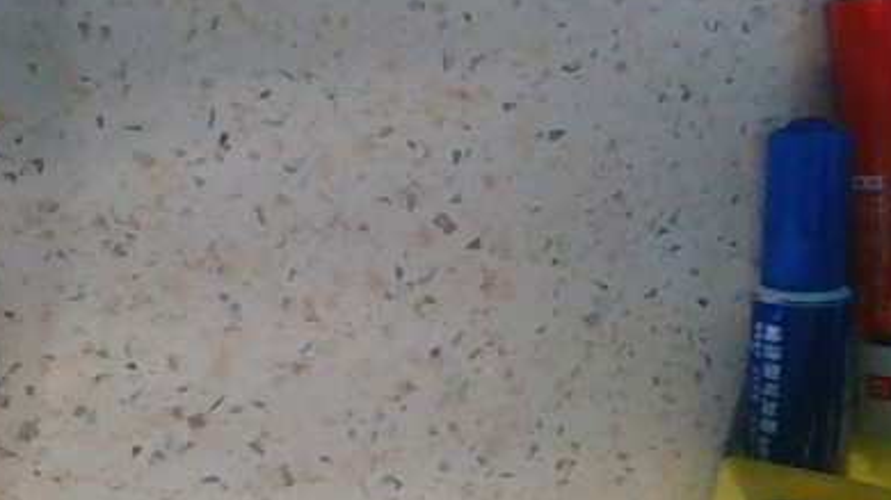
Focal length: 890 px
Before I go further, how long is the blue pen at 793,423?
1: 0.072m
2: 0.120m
1
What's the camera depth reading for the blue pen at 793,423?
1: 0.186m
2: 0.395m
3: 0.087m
1
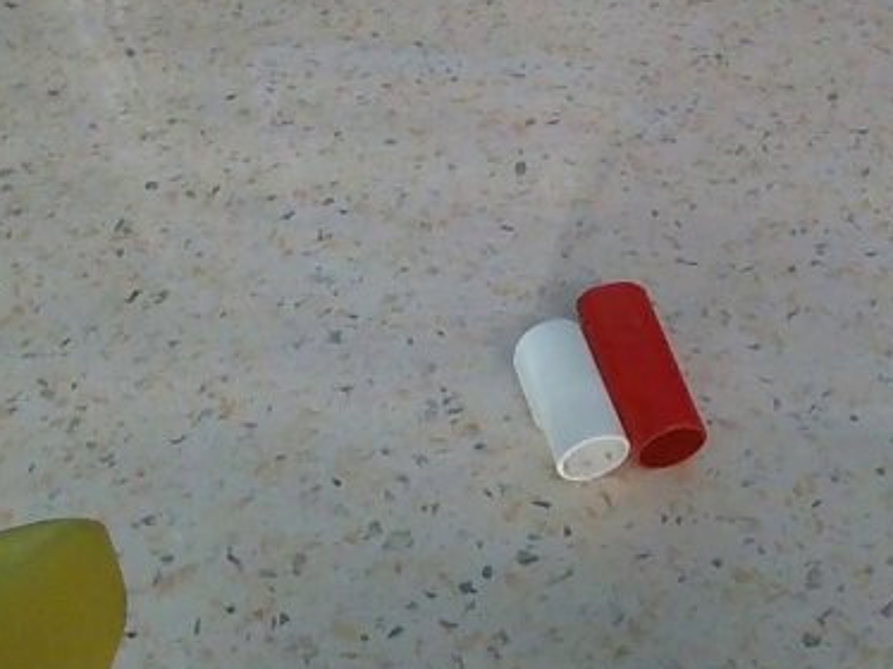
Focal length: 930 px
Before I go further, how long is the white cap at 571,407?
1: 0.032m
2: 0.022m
1
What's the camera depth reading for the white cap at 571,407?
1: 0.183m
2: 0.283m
1
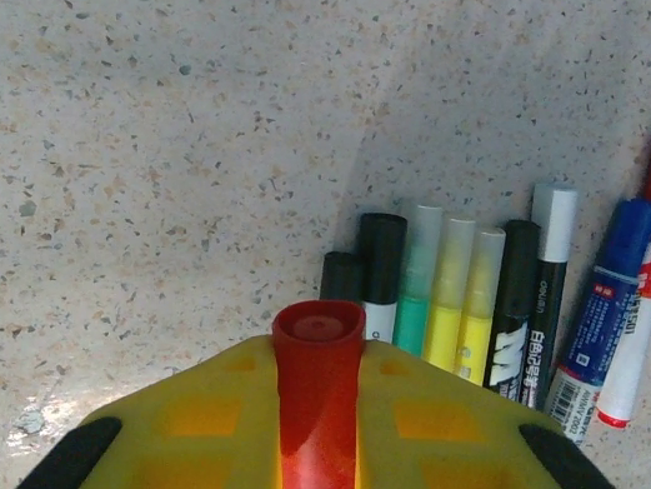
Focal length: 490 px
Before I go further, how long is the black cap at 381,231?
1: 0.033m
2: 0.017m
1
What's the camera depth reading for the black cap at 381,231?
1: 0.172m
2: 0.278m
1
